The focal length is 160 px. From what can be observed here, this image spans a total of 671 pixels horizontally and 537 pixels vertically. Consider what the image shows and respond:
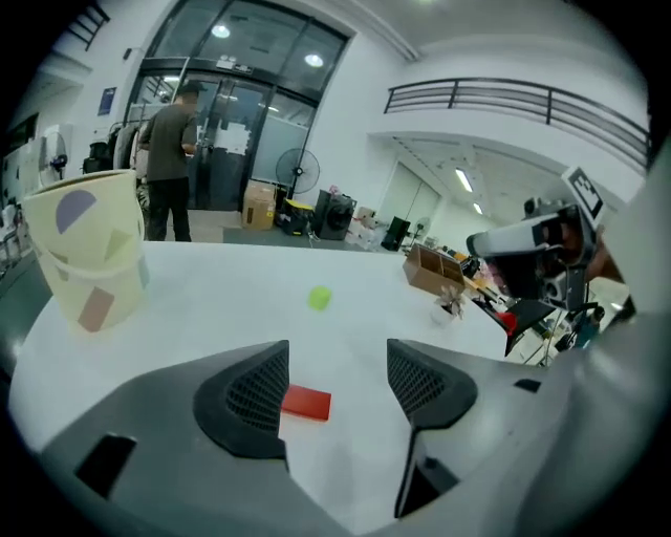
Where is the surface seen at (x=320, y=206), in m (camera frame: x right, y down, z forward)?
(-0.371, -1.125, 2.850)

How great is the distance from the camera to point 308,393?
0.144 meters

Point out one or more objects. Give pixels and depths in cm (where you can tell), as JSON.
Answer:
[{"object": "small green block", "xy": [318, 300], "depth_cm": 28.2}, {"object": "flat red block", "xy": [307, 404], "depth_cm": 13.3}, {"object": "upright cream container", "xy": [89, 263]}]

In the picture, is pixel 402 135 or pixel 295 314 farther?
pixel 402 135

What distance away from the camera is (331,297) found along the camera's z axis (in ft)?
1.097

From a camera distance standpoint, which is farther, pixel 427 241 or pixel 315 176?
pixel 427 241

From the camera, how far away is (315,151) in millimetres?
2635

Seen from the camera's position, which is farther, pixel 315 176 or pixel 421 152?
pixel 421 152

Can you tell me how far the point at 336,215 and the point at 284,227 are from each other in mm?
951

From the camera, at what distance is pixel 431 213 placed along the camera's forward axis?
19.469ft

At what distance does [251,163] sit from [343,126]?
1.943 metres

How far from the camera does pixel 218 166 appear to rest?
2119 mm

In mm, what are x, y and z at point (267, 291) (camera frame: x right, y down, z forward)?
(-139, 48, 286)

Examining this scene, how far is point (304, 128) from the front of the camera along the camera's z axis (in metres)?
2.506

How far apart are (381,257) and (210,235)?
7.210 ft

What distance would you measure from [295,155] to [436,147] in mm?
2957

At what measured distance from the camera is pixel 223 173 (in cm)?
224.0

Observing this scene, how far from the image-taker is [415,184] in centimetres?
456.5
